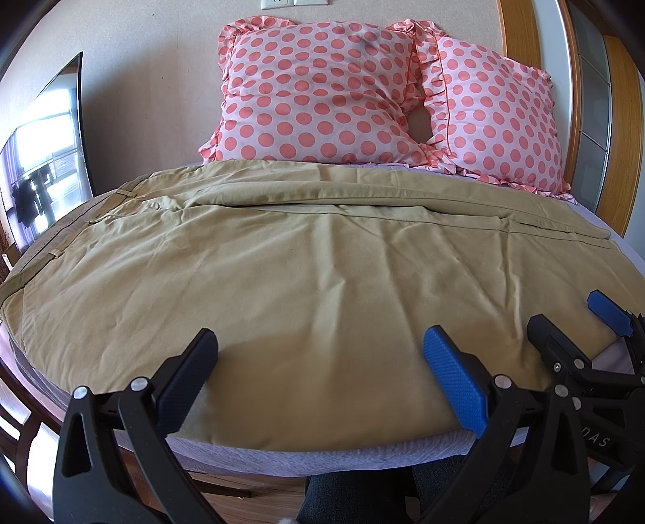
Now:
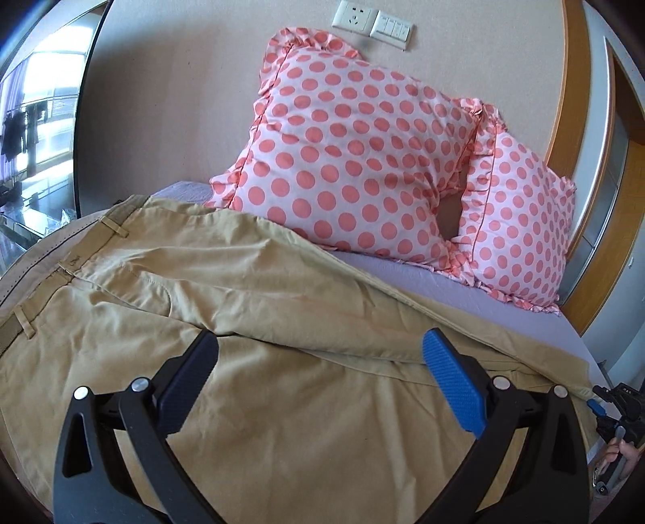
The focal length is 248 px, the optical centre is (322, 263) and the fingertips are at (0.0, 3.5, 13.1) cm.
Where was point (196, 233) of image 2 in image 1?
[188, 180]
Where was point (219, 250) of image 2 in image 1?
[201, 181]
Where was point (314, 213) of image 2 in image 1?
[276, 140]
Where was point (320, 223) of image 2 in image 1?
[284, 147]
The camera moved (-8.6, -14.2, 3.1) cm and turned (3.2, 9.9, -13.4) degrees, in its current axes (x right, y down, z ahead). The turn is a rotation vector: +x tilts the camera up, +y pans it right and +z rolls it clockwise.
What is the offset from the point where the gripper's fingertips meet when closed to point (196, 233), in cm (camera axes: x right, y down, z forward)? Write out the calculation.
Same point in image 1: (188, 180)
Lens distortion: too large to triangulate
Depth by eye ≈ 30.8 cm
Right of the camera ≈ -17.2 cm
Down from the camera ≈ -4.1 cm
From the fingertips = (right, down, depth) − fingertips = (-17.2, -4.1, 30.8) − (0.0, 3.5, 13.1) = (-17.2, -7.6, 17.7) cm
If I closed now, would that point be between the fingertips? no
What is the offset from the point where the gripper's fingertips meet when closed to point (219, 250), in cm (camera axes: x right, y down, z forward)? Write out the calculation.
Same point in image 1: (201, 181)
Lens distortion: too large to triangulate
Depth by eye ≈ 28.3 cm
Right of the camera ≈ -12.5 cm
Down from the camera ≈ -1.5 cm
From the fingertips = (right, down, depth) − fingertips = (-12.5, -1.5, 28.3) − (0.0, 3.5, 13.1) = (-12.5, -5.0, 15.2) cm
If I closed now, would that point be between the fingertips? no
